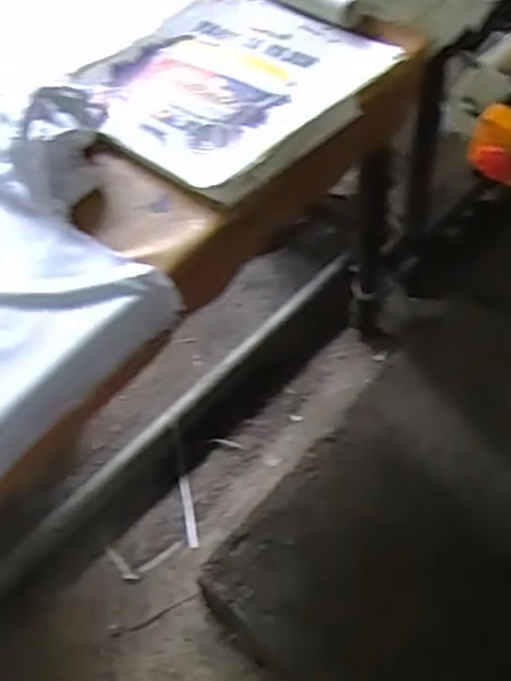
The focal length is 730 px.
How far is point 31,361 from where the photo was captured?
2.545 ft

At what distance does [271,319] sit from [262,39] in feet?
2.292

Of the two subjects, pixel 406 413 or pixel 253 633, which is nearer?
pixel 253 633

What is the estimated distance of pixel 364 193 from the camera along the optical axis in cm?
184.6

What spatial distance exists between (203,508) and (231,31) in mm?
884

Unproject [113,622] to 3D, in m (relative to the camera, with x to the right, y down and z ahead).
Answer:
(-0.247, 0.491, 1.348)

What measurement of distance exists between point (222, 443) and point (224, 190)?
2.479ft

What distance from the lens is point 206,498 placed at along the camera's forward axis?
4.843 feet

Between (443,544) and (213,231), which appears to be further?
(443,544)

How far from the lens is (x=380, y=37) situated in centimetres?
110.4

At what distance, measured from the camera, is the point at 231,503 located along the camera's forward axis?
145.7 cm

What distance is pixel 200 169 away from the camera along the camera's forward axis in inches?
36.69

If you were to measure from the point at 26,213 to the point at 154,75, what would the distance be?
1.002 feet

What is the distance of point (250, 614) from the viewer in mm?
1289

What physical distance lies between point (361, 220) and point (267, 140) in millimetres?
980

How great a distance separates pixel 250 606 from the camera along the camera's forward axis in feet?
4.246

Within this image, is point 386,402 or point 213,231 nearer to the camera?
point 213,231

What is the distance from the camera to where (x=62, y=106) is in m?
0.939

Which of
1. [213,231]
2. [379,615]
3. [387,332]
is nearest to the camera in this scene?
[213,231]

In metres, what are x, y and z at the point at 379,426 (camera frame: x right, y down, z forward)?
(0.242, 0.166, 1.434)

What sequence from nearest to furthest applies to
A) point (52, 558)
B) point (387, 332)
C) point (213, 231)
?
1. point (213, 231)
2. point (52, 558)
3. point (387, 332)

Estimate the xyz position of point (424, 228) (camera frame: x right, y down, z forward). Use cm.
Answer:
(37.5, -24.9, 159.3)

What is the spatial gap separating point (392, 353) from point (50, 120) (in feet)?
3.102
